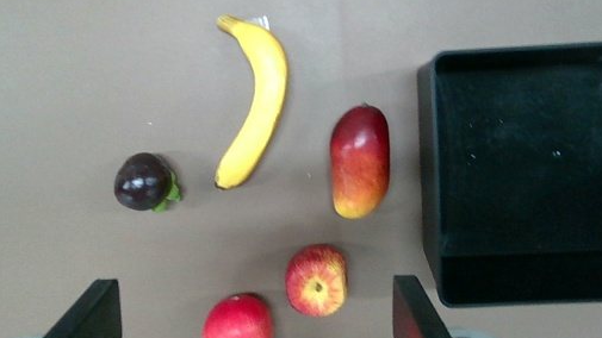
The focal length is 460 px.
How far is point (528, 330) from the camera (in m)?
0.528
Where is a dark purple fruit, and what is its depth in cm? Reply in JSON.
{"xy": [146, 181], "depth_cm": 47.9}
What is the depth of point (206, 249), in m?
0.539
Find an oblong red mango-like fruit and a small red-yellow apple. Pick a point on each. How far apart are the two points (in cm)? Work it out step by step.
Oblong red mango-like fruit: at (362, 161), depth ≈ 46.8 cm
Small red-yellow apple: at (317, 279), depth ≈ 47.3 cm
Difference in the image plane ≈ 13.0 cm
Depth difference = 47.3 - 46.8 = 0.5 cm
Total distance = sqrt(difference in the image plane^2 + depth difference^2) = sqrt(13.0^2 + 0.5^2) = 13.0 cm
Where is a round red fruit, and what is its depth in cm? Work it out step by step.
Location: (239, 332)
Opposite edges: (202, 333), (273, 333)
Span in pixels = 273 - 202 = 71 px
Physical span ≈ 7.7 cm
Distance = focal length * physical span / span in pixels = 460 * 7.7 / 71 = 49.9 cm
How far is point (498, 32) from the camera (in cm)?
50.4
